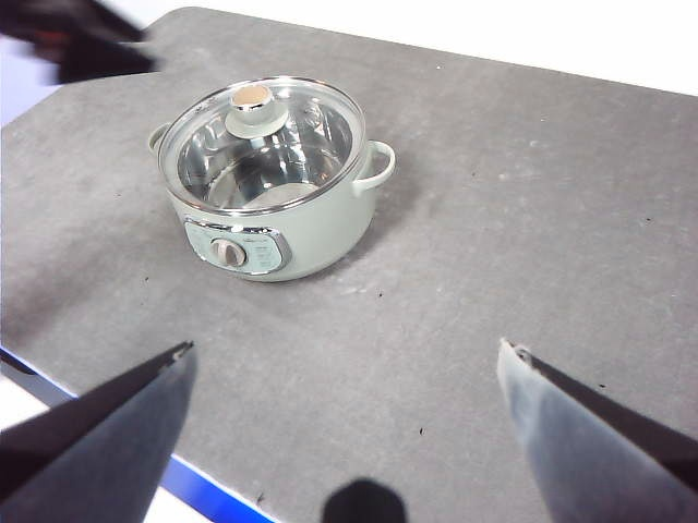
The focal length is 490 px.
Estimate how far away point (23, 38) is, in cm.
37.7
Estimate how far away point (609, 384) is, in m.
0.49
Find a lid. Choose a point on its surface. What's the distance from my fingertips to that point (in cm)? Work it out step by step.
Where the fingertips would meet: at (357, 354), depth ~ 13.4 cm
Lid: at (285, 163), depth ~ 64.9 cm
Forward = object depth - fingertip depth = 64.9 - 13.4 = 51.5 cm
Right of the fingertips ~ -9.6 cm
Down from the fingertips ~ -15.3 cm
Straight-line distance = sqrt(forward**2 + right**2 + down**2) = sqrt(51.5**2 + (-9.6)**2 + (-15.3)**2) = 54.6 cm
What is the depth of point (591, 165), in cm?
66.7
